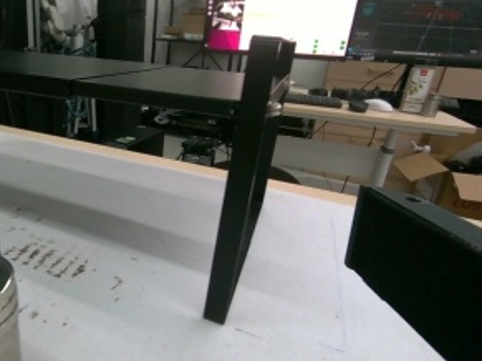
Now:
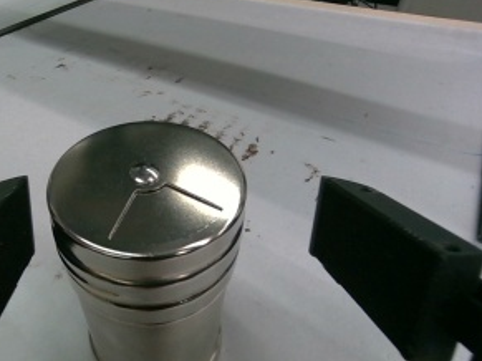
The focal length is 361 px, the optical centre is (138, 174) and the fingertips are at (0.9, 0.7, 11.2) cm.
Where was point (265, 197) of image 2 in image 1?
[82, 301]
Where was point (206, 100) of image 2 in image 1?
[56, 233]
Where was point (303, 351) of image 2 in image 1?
out of view
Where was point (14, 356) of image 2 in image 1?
out of view
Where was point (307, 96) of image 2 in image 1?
[128, 230]
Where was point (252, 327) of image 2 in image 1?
out of view
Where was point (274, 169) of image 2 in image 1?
[92, 282]
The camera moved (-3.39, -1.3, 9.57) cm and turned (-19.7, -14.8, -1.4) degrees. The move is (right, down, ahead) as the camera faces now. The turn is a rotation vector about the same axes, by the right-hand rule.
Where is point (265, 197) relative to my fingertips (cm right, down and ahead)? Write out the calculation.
Same point in image 1: (82, 301)
Lens distortion: small
With the camera's turn undone = (82, 301) rotated by (19.7, 14.8, 1.4) degrees = (176, 171)
Shift in x = 176 - 265 = -89 px
Pixels from centre = 176 - 138 = 38 px
Depth = (focal length * move right - pixels from centre * move ahead) / shift = (361 * (-3.39) - 38 * 9.57) / (-89) = (-1223.79 - 363.66) / (-89) = -1587.45 / (-89) = 17.8 cm
Right of the camera = (x - centre x) * depth / focal length = (265 - 138) * 17.8 / 361 = 6.3 cm
Down from the camera = (y - centre y) * depth / focal length = (197 - 174) * 17.8 / 361 = 1.1 cm
Offset = (right, down, depth) - fingertips = (6.3, 1.1, 17.8) - (0.9, 0.7, 11.2) = (5.4, 0.4, 6.6) cm
Is that point where the fingertips would close? no
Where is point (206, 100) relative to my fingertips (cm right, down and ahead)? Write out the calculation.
Same point in image 1: (56, 233)
Lens distortion: small
With the camera's turn undone = (56, 233) rotated by (19.7, 14.8, 1.4) degrees = (152, 106)
Shift in x = 152 - 206 = -54 px
Pixels from centre = 152 - 138 = 14 px
Depth = (focal length * move right - pixels from centre * move ahead) / shift = (361 * (-3.39) - 14 * 9.57) / (-54) = (-1223.79 - 133.98) / (-54) = -1357.77 / (-54) = 25.1 cm
Right of the camera = (x - centre x) * depth / focal length = (206 - 138) * 25.1 / 361 = 4.7 cm
Down from the camera = (y - centre y) * depth / focal length = (100 - 174) * 25.1 / 361 = -5.1 cm
Offset = (right, down, depth) - fingertips = (4.7, -5.1, 25.1) - (0.9, 0.7, 11.2) = (3.8, -5.8, 13.9) cm
Is that point where the fingertips would close? no
